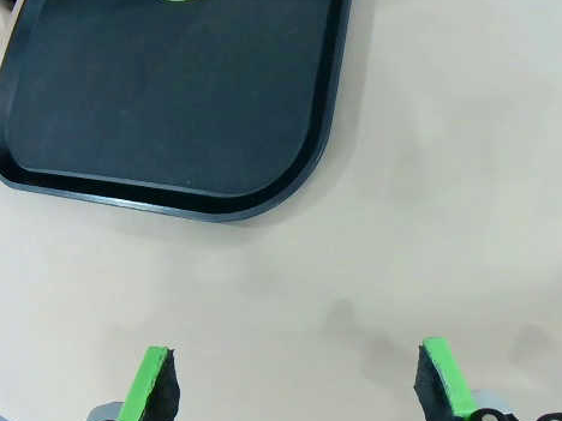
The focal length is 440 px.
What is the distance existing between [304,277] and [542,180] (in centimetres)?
13.8

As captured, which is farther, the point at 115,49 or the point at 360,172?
the point at 115,49

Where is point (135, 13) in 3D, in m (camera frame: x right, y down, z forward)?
(-0.101, -0.136, 0.268)

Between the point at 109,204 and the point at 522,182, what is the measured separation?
9.13 inches

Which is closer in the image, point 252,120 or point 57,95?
point 252,120

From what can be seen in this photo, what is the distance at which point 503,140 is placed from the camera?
20.8 cm

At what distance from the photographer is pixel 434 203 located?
0.214 m

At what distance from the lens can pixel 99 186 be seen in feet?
0.838

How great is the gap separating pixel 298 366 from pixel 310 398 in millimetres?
19

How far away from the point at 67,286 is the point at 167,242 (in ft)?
0.273

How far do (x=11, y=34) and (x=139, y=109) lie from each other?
158 mm

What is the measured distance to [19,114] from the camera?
11.22 inches

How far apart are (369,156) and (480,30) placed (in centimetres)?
10.2

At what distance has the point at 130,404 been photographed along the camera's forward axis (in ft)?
0.331

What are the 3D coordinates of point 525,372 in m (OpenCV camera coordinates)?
(0.129, 0.084, 0.193)

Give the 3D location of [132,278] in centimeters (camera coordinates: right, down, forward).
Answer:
(-9.0, 4.1, 25.1)

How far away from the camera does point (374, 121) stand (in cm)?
22.6

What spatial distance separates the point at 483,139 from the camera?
0.693 feet

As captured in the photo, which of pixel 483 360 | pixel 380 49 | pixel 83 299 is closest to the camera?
pixel 483 360

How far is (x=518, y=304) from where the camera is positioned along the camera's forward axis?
19.8 cm

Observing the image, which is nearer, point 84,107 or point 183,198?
point 183,198

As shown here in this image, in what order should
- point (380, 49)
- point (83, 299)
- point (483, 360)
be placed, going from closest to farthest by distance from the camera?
point (483, 360)
point (380, 49)
point (83, 299)

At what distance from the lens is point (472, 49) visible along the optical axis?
0.712 ft
